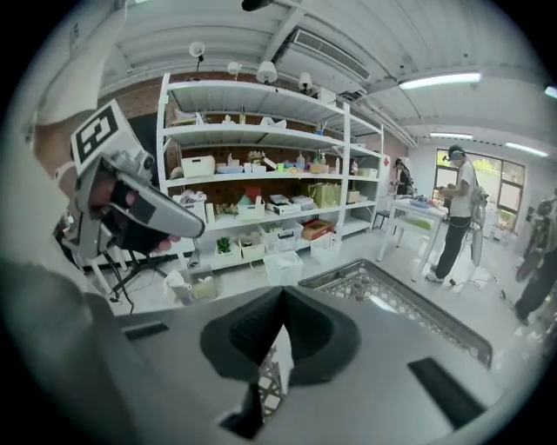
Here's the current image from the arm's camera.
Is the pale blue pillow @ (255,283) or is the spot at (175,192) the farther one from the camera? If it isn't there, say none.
none
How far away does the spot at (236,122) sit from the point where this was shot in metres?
1.40m
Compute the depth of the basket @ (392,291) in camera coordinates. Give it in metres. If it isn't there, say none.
0.34m
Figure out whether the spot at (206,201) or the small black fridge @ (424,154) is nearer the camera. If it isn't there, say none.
none
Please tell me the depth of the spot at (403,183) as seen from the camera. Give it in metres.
2.39m
